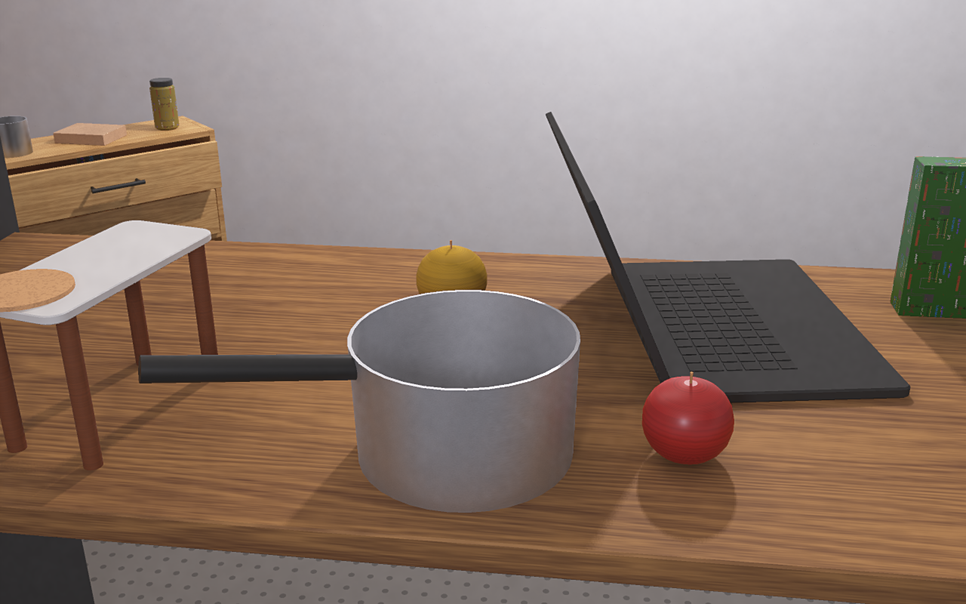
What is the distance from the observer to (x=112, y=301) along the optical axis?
122.0cm

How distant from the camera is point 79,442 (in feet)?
2.844

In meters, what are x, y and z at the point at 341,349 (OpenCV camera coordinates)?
(-0.155, 0.053, 1.093)

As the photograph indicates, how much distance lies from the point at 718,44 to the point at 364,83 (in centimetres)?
124.2

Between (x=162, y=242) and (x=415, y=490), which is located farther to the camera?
(x=162, y=242)

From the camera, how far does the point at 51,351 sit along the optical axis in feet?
3.589

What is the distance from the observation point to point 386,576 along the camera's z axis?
207.8 cm

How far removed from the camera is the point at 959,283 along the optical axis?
114.3cm

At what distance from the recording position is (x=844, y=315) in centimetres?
113.9

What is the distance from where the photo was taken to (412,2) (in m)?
3.438

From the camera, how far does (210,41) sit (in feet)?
11.733

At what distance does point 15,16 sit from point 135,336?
3.097 m

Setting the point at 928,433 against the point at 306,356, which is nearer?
the point at 306,356

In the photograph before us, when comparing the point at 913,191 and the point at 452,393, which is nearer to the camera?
the point at 452,393

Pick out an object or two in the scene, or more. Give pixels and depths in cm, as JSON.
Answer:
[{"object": "laptop", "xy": [742, 324], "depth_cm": 111.8}]

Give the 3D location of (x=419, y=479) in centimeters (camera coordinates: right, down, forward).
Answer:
(-5.2, 14.5, 81.0)

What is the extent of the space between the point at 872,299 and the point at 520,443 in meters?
0.617

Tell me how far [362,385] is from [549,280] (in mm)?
504
